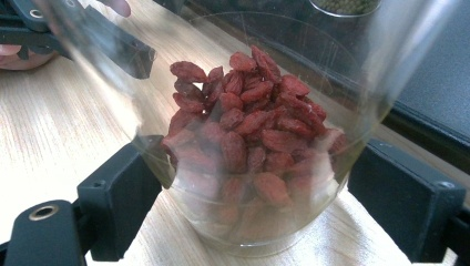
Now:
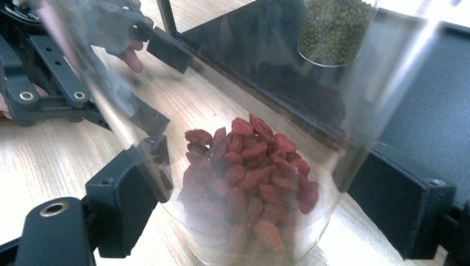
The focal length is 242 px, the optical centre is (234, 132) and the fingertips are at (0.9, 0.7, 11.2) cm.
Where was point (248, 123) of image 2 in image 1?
[250, 57]
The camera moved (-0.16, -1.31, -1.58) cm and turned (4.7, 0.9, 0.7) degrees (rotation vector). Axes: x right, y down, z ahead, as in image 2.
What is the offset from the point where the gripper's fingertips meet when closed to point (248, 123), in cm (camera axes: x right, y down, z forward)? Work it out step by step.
In image 1: (250, 57)
Lens distortion: small
Without the rotation = (250, 57) rotated by (-4.7, -0.9, -0.7) degrees = (245, 78)
Disparity in y = 78 − 123 = -45 px
Pixels from centre = 78 − 132 = -54 px
Depth = (focal length × move down − pixels from centre × move ahead) / disparity = (242 × (-1.31) − (-54) × (-1.58)) / (-45) = (-317.02 − 85.32) / (-45) = -402.34 / (-45) = 8.9 cm
Right of the camera = (x − centre x) × depth / focal length = (248 − 234) × 8.9 / 242 = 0.5 cm
Down from the camera = (y − centre y) × depth / focal length = (123 − 132) × 8.9 / 242 = -0.3 cm
From the fingertips = (right, down, depth) − fingertips = (0.5, -0.3, 8.9) − (0.9, 0.7, 11.2) = (-0.4, -1.0, -2.3) cm
If I closed now, would that point be between the fingertips? maybe
